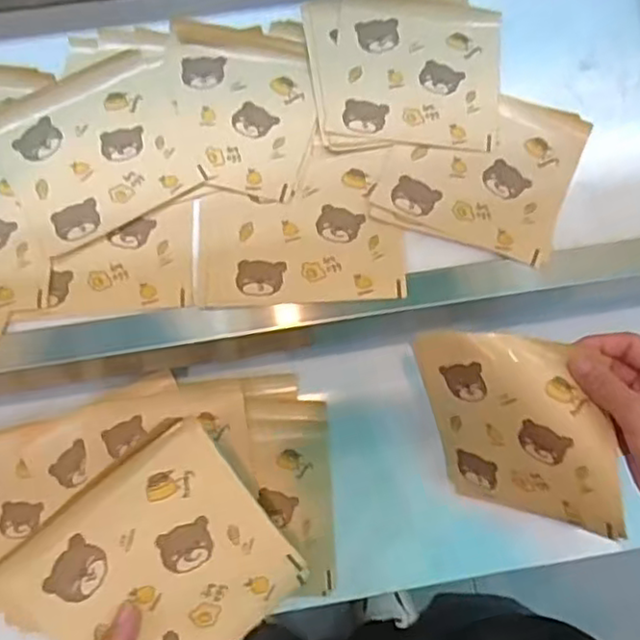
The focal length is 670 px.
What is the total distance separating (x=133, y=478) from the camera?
1.421 ft

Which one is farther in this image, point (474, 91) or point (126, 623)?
point (474, 91)

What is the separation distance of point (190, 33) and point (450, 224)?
0.282m

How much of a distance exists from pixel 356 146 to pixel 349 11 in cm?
13.3

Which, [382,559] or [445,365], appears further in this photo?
[382,559]

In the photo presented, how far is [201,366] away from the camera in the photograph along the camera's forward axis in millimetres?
600

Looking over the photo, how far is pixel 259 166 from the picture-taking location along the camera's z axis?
1.763 feet

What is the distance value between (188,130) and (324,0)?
169 millimetres

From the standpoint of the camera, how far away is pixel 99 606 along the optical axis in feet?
1.376

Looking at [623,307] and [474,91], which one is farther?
[623,307]

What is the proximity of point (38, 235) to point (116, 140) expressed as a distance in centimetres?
9.9

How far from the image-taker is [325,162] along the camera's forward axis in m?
0.538

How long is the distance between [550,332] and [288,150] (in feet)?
0.965

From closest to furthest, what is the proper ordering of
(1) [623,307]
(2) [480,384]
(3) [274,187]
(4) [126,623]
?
(4) [126,623] < (2) [480,384] < (3) [274,187] < (1) [623,307]

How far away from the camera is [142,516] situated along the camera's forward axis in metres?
0.433

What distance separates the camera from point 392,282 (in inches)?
19.53

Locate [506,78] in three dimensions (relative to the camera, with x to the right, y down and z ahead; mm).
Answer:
(160, -207, 572)

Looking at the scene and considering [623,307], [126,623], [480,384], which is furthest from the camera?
[623,307]

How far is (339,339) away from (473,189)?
0.174m

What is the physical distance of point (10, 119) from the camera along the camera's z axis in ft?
1.829

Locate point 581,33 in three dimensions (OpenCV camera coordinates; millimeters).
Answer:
(226, -247, 573)

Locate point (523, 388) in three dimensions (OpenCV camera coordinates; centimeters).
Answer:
(13.7, 4.6, 44.9)

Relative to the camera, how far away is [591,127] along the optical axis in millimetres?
537
